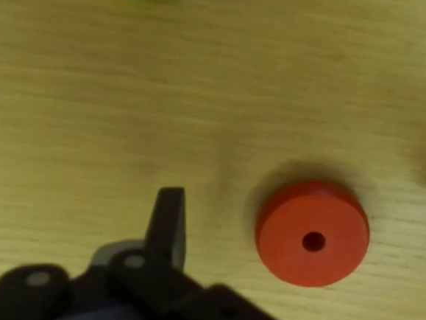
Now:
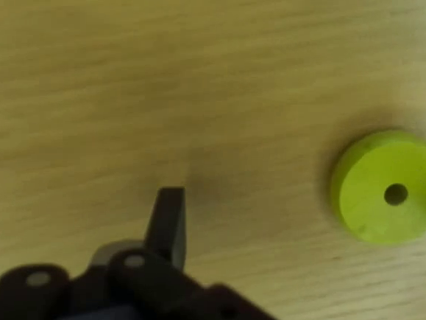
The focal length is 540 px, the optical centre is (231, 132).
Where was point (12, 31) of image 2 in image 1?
out of view
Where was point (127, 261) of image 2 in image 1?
on the gripper
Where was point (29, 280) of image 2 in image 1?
on the gripper
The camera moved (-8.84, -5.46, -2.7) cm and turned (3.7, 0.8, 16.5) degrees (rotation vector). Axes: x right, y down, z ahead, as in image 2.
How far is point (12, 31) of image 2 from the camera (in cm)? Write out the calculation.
Match in image 1: out of view, so can't triangulate
Depth by eye ≈ 15.0 cm
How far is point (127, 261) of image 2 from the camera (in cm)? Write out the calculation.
Match in image 1: it moves with the camera, so can't triangulate
Depth by eye ≈ 11.3 cm
